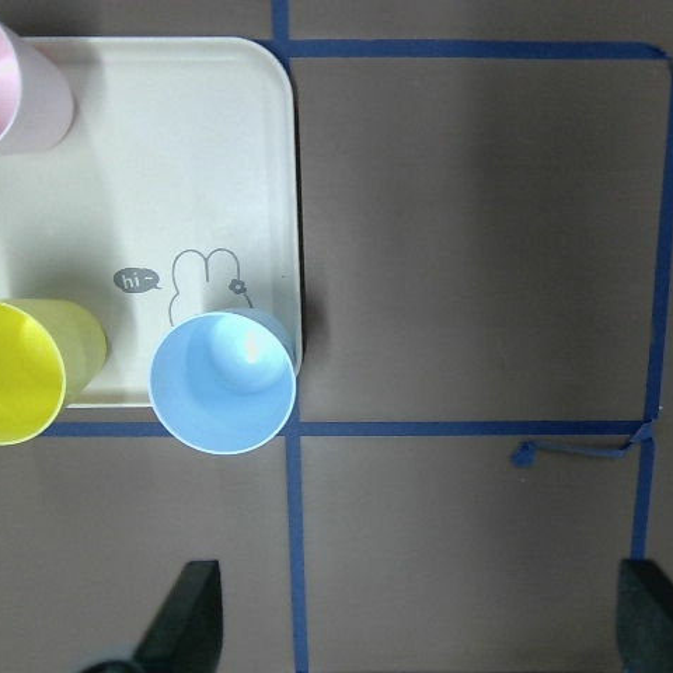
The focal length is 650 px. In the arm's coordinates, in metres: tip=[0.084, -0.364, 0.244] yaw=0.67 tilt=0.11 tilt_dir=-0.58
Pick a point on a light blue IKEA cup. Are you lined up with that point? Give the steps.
Light blue IKEA cup: pixel (223, 379)
Spot straight below the gripper: (381, 347)
Offset right in the picture ≈ -0.096 m
Offset up in the picture ≈ -0.015 m
Picture right, in the arm's axes = (cos(yaw), sin(yaw)) = (cos(0.67), sin(0.67)) = (0.784, 0.621)
Picture up, in the arm's axes = (-sin(yaw), cos(yaw)) = (-0.621, 0.784)
Move = offset right × picture right + offset up × picture up = -0.096 × (0.784, 0.621) + (-0.015) × (-0.621, 0.784) = (-0.066, -0.071) m
Goal = tip + move = (0.084, -0.364) + (-0.066, -0.071) = (0.018, -0.435) m
Length of the move = √((-0.066)² + (-0.071)²) = 0.097 m
Lined up (within 0.02 m)? 0.097 ≥ 0.02, so no
